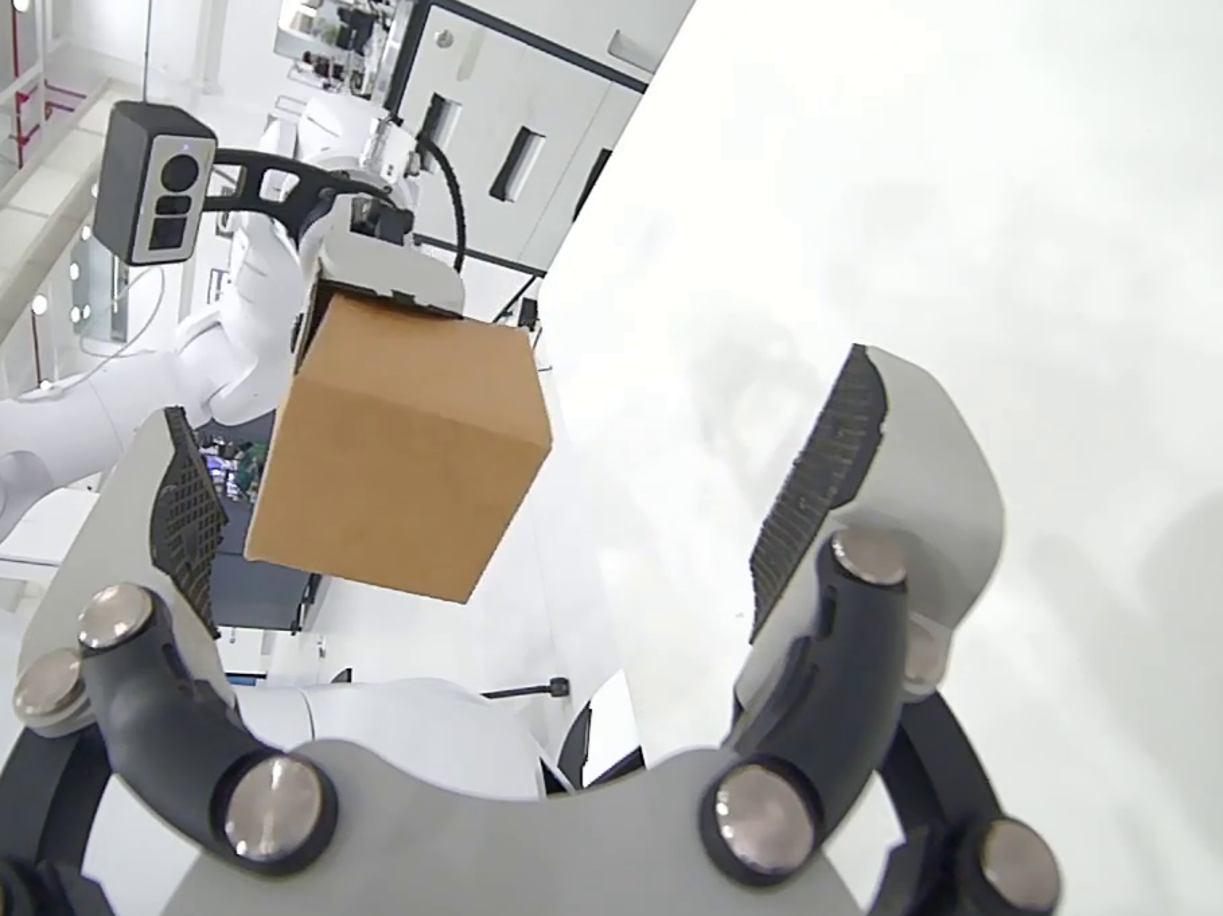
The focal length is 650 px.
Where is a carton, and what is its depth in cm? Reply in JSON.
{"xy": [400, 455], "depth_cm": 20.0}
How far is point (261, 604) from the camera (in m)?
4.410
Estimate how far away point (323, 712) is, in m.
0.488
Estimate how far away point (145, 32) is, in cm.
587.0
